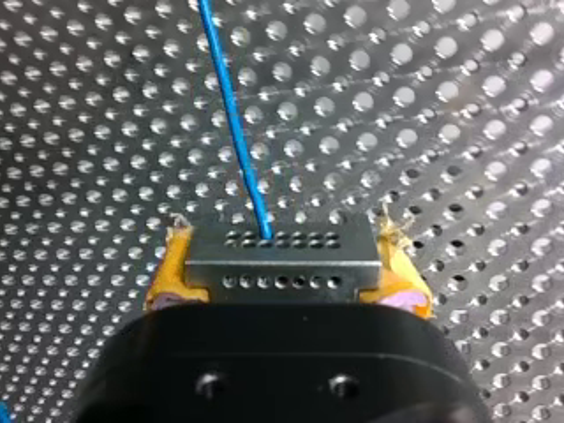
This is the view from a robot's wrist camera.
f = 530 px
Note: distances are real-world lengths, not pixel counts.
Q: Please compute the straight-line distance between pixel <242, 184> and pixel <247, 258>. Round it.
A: Around 7 inches, point to point.
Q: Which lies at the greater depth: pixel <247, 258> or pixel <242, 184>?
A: I'd go with pixel <242, 184>.
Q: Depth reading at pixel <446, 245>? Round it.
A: It's about 11 inches away.
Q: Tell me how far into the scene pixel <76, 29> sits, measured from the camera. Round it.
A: About 12 inches from the camera.
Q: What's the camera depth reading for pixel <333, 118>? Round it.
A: It's 11 inches away.
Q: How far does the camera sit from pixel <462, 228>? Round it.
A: Roughly 10 inches.
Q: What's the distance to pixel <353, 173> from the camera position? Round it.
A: It's about 11 inches away.
